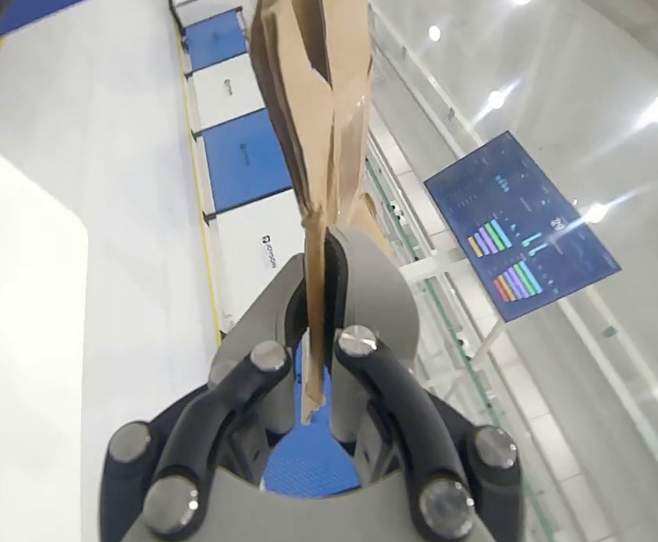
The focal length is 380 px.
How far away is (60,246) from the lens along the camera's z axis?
29.81 inches

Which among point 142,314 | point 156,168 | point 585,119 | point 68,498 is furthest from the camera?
point 585,119

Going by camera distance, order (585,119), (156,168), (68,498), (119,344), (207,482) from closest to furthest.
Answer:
(207,482), (68,498), (119,344), (156,168), (585,119)

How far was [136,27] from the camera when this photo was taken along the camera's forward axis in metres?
4.119

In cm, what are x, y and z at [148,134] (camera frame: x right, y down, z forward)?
(-179.5, -138.7, 357.1)

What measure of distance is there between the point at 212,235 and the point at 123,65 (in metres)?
1.922

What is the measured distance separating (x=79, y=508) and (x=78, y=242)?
55.2 cm

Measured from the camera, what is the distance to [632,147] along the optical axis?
3.488 metres

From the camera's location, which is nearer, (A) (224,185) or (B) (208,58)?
(A) (224,185)

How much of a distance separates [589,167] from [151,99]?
4.726 m

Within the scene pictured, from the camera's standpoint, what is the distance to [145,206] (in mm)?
2972

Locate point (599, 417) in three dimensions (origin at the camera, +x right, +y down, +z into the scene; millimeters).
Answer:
(2628, 1413, 3772)

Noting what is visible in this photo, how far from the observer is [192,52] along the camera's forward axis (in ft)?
17.068

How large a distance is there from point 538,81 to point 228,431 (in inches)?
206.64

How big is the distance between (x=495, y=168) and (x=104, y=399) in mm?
3681

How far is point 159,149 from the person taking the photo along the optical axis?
3758 mm

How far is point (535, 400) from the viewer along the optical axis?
168.43 inches

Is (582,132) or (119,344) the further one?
(582,132)

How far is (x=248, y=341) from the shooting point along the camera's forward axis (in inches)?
3.64

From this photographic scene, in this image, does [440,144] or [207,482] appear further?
[440,144]

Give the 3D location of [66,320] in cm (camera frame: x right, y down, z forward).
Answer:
(-52.7, 10.3, 71.4)

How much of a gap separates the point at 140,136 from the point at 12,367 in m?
3.390

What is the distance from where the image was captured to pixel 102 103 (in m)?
2.706
